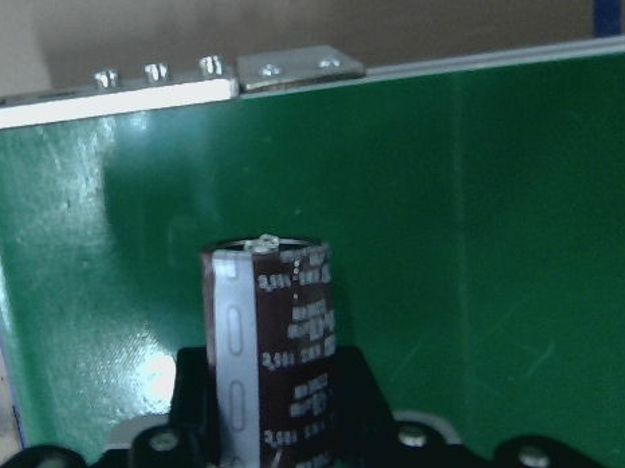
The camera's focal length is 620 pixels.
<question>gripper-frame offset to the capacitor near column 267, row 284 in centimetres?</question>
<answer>0.2 cm left, then 3.5 cm up, then 2.7 cm back.</answer>
